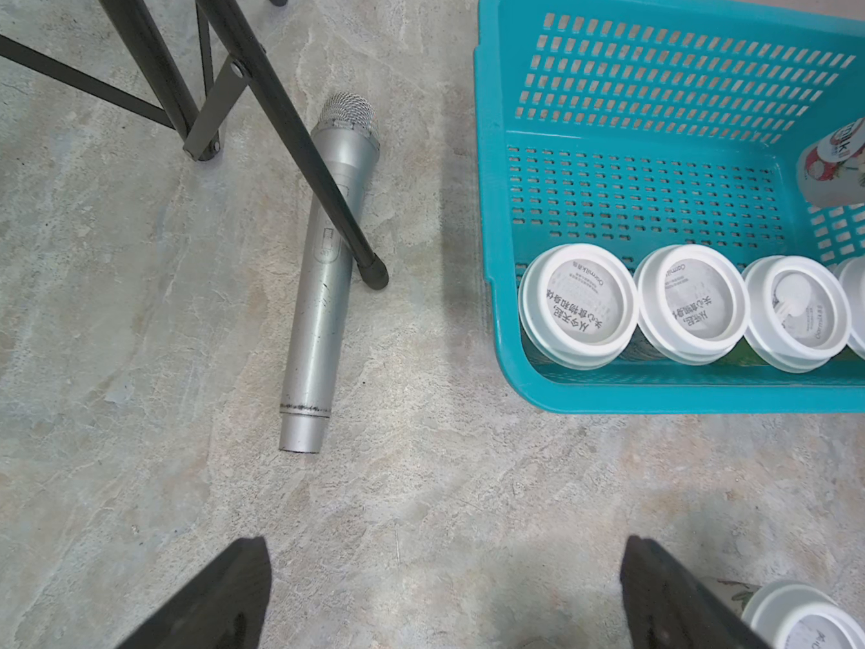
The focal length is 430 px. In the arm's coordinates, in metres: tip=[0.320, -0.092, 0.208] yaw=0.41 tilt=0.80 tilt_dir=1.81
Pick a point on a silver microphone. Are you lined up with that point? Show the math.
Silver microphone: pixel (325, 263)
Spot straight below the gripper: (396, 489)
Offset right in the image ≈ -0.054 m
Offset up in the image ≈ 0.130 m
Image right, in the arm's axes = (cos(yaw), sin(yaw)) = (cos(0.41), sin(0.41)) = (0.917, 0.399)
Image up, in the arm's axes = (-sin(yaw), cos(yaw)) = (-0.399, 0.917)
Move = offset right * image right + offset up * image up = -0.054 * (0.917, 0.399) + 0.130 * (-0.399, 0.917) = (-0.101, 0.098) m
Target = tip + move = (0.320, -0.092) + (-0.101, 0.098) = (0.219, 0.006) m
Length of the move = sqrt((-0.101)^2 + 0.098^2) = 0.141 m
Lined up (within 0.02 m)? 0.141 >= 0.02, so no
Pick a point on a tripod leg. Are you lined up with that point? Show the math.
Tripod leg: pixel (341, 216)
Spot straight below the gripper: (396, 489)
Offset right in the image ≈ -0.042 m
Offset up in the image ≈ 0.144 m
Image right, in the arm's axes = (cos(yaw), sin(yaw)) = (cos(0.41), sin(0.41)) = (0.917, 0.399)
Image up, in the arm's axes = (-sin(yaw), cos(yaw)) = (-0.399, 0.917)
Move = offset right * image right + offset up * image up = -0.042 * (0.917, 0.399) + 0.144 * (-0.399, 0.917) = (-0.096, 0.115) m
Target = tip + move = (0.320, -0.092) + (-0.096, 0.115) = (0.224, 0.023) m
Length of the move = sqrt((-0.096)^2 + 0.115^2) = 0.150 m
Lined up (within 0.02 m)? 0.150 >= 0.02, so no
